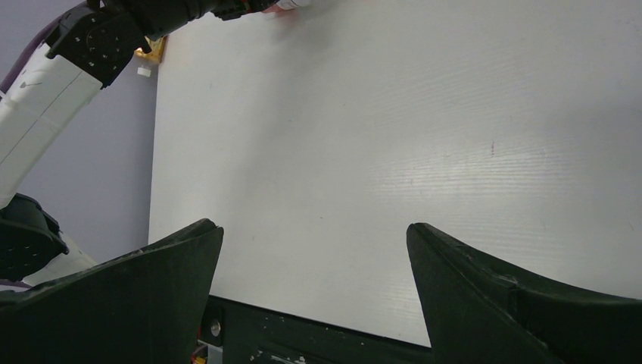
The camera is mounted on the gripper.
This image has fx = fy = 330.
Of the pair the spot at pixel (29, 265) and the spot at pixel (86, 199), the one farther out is the spot at pixel (86, 199).
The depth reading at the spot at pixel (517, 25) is 0.33 m.
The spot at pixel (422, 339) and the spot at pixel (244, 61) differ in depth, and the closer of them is the spot at pixel (422, 339).
